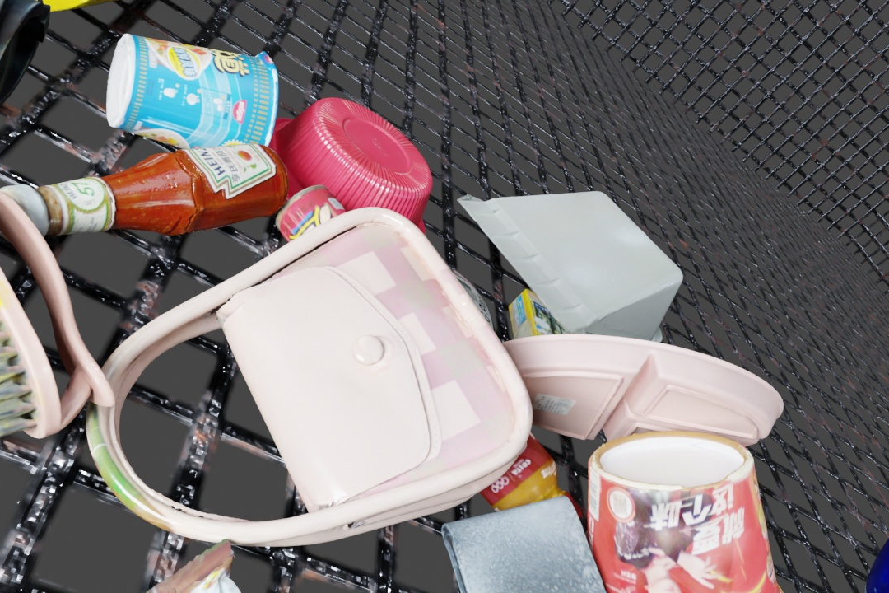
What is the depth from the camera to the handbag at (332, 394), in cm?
44.3
